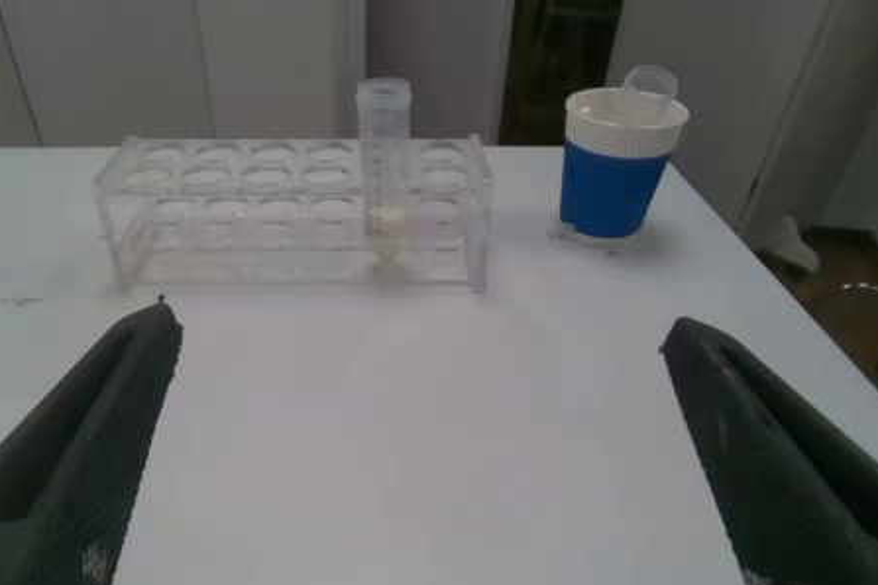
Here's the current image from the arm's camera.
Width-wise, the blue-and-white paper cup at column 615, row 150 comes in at 6 cm.
